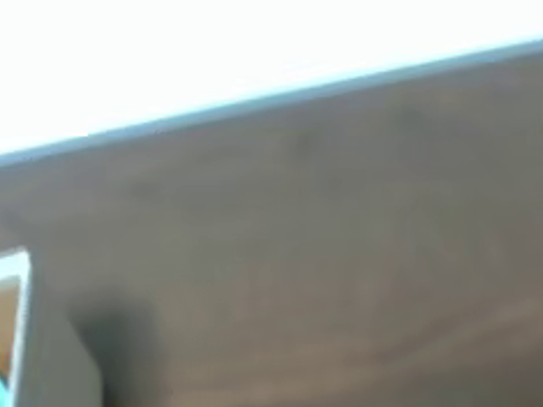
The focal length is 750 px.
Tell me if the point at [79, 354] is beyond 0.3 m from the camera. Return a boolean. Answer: True
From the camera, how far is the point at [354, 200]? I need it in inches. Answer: Close to 21.5 in.
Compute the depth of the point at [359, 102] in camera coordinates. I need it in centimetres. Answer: Depth: 65.3 cm.
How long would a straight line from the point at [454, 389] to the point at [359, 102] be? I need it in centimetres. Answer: approx 32.0 cm
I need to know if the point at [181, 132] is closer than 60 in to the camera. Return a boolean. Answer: True
